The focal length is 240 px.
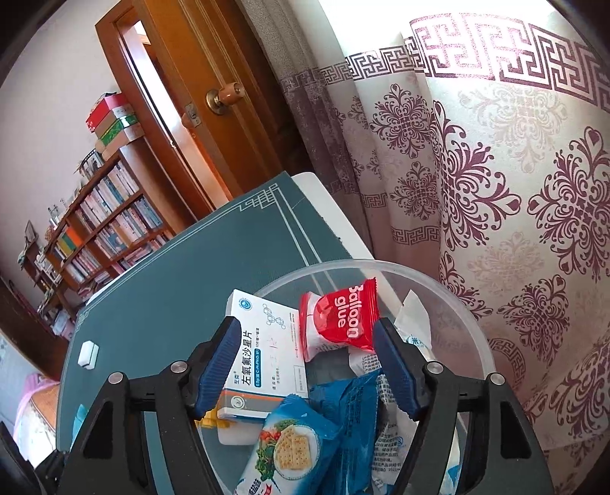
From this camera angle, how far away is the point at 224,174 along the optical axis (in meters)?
0.499

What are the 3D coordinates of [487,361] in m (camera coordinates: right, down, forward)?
(0.112, 0.064, 0.102)

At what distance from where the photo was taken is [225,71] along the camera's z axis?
17.71 inches

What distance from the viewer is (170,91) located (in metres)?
1.045

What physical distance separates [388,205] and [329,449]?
0.502 meters

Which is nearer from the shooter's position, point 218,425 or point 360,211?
point 218,425

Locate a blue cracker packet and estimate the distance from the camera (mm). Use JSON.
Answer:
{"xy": [290, 446], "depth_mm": 92}

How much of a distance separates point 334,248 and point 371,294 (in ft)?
0.331

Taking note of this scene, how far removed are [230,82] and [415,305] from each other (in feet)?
2.167

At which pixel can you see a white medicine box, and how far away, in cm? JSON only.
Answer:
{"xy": [267, 354], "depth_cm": 15.5}

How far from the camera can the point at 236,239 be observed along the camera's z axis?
14.20 inches

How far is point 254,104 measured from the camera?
0.577 m

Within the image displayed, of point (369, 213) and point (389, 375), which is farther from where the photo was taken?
point (369, 213)

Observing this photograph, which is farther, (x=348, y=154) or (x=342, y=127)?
(x=348, y=154)

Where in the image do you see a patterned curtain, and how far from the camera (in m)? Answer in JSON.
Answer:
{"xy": [477, 171], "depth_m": 0.133}

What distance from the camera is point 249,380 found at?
0.132 meters

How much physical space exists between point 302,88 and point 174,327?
2.296ft

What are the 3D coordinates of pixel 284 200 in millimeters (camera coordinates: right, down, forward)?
(-37, -97, 387)

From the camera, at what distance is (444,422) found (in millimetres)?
46

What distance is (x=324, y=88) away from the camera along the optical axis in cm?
55.2
